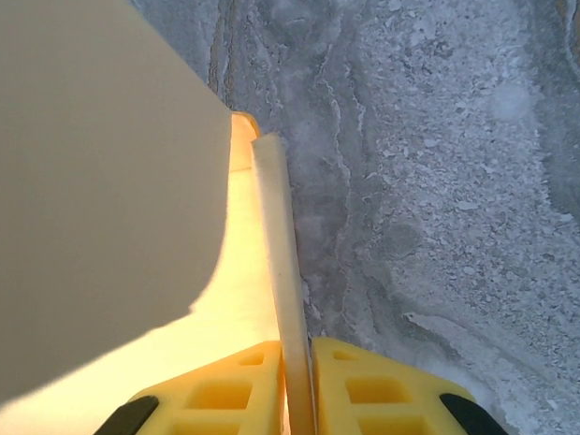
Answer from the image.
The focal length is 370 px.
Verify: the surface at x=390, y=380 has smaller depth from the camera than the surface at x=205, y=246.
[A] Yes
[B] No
A
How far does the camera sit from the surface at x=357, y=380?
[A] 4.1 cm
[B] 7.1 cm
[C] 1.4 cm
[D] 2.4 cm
B
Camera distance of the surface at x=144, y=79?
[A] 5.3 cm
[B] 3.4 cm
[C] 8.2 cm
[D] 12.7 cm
D
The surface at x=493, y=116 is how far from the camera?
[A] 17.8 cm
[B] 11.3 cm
B
